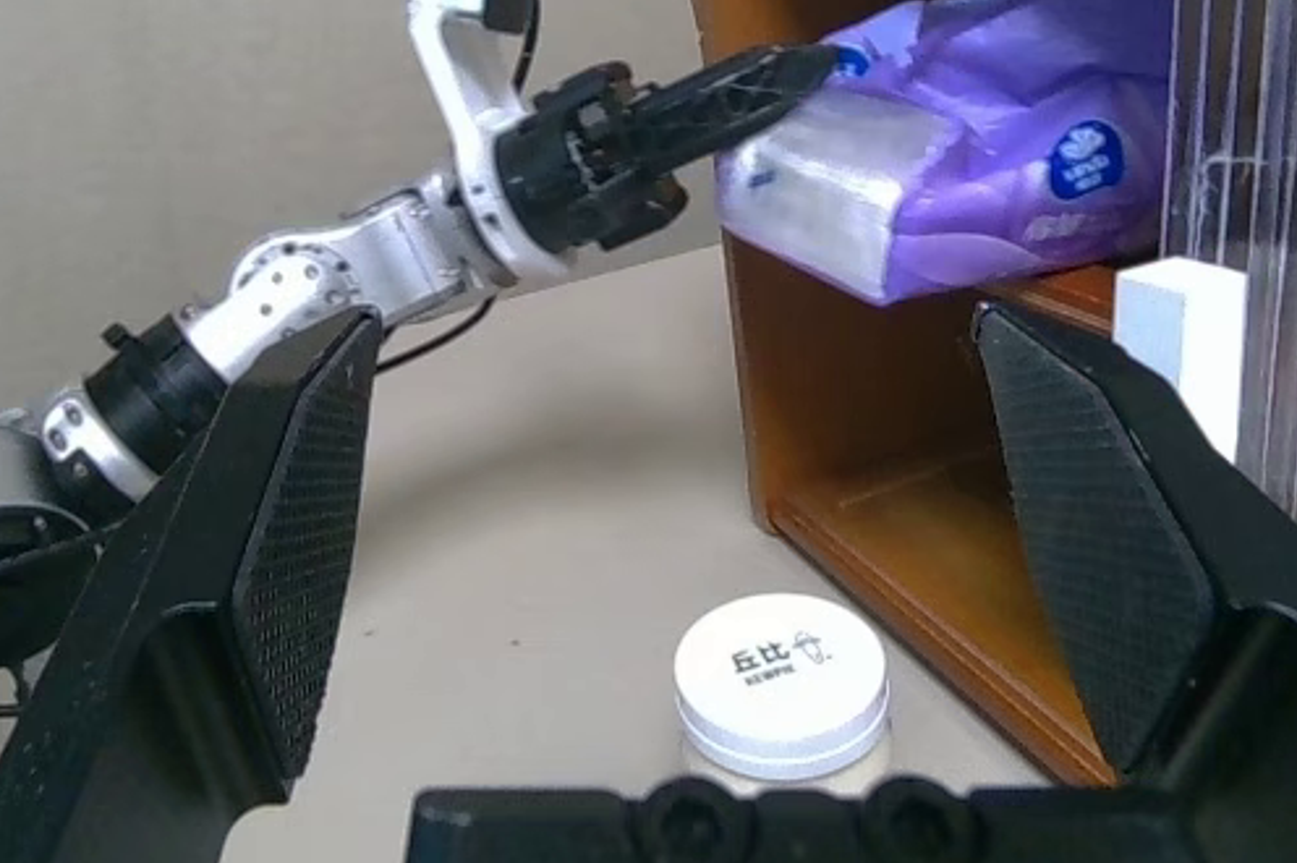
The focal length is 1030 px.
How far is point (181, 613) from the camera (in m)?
0.067
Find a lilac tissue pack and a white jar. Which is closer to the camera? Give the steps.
Lilac tissue pack: pixel (984, 139), depth ≈ 27.2 cm
White jar: pixel (780, 676), depth ≈ 24.3 cm
Comparison: 24.3 < 27.2
Answer: white jar
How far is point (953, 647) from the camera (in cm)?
32.1
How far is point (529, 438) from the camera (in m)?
0.515
